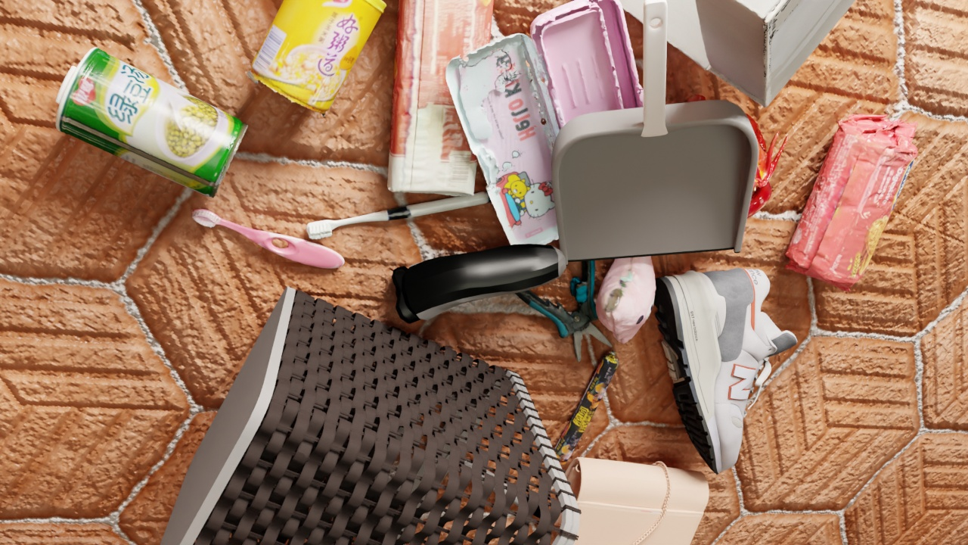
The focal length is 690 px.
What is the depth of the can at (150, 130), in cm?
53.0
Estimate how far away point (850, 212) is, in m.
0.65
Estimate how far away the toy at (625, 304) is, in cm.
68.4
